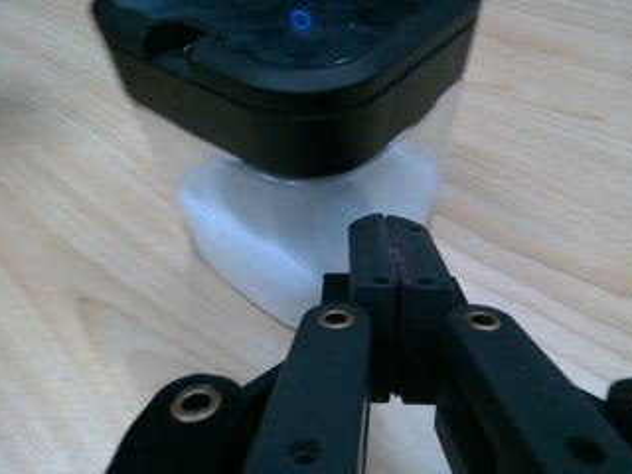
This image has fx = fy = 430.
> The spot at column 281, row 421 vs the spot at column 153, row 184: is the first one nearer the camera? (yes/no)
Yes
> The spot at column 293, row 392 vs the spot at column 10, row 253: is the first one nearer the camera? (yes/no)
Yes
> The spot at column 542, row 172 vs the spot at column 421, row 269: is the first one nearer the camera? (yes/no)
No
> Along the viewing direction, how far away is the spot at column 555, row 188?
17.6 centimeters
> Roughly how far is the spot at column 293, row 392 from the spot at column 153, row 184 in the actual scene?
15.3 centimeters
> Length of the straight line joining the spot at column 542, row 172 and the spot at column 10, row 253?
21.5 centimeters
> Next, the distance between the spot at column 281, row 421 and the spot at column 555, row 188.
17.0 centimeters
